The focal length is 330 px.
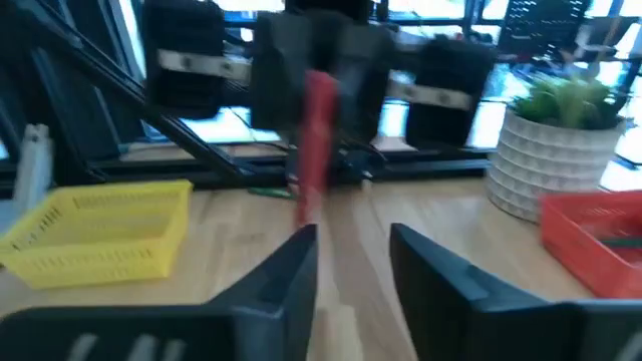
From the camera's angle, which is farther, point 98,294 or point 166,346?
point 98,294

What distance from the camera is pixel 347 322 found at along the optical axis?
0.936ft

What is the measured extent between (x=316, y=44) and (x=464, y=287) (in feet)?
0.461

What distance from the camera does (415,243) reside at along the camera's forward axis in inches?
3.49

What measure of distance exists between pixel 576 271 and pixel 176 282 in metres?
0.402

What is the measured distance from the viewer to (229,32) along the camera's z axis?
0.582ft

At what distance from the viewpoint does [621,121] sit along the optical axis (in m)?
0.362

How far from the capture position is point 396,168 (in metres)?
0.502

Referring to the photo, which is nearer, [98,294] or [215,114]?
[215,114]

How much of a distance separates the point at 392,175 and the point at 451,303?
0.439m

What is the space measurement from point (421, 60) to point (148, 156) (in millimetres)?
511

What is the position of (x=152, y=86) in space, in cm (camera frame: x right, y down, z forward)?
(-9.4, -5.0, 17.4)

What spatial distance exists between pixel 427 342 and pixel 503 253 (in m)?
0.337

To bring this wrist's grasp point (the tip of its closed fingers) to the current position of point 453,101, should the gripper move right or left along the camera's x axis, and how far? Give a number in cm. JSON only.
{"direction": "right", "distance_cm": 6.5}

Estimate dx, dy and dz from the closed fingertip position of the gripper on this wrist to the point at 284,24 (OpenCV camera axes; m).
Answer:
(-0.032, -0.097, 0.054)

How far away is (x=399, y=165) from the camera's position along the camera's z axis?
1.673 feet

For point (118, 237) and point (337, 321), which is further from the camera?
point (118, 237)

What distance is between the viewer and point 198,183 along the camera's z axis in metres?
0.472

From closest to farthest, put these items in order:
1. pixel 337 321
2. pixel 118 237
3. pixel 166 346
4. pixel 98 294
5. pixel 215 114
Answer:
pixel 166 346 < pixel 215 114 < pixel 337 321 < pixel 98 294 < pixel 118 237

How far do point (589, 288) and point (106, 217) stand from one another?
528 mm

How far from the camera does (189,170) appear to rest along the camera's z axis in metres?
0.495

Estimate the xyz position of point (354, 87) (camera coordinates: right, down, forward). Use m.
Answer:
(0.013, -0.043, 0.152)

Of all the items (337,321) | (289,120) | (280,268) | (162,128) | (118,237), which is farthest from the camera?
(162,128)

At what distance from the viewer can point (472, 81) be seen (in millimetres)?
195

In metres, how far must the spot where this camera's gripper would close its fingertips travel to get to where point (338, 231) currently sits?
0.290

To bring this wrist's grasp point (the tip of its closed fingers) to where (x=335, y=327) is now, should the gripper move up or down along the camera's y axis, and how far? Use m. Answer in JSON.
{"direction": "down", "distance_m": 0.108}

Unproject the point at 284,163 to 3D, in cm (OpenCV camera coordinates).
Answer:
(-6.8, -2.6, 51.3)
